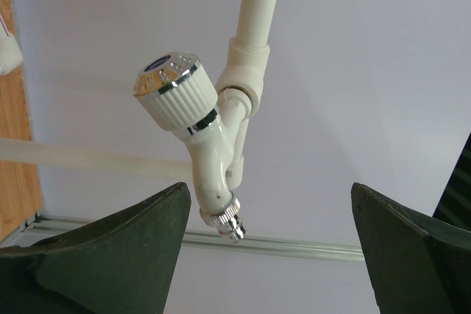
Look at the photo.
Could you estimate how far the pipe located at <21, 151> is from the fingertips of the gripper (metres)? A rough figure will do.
~0.31 m
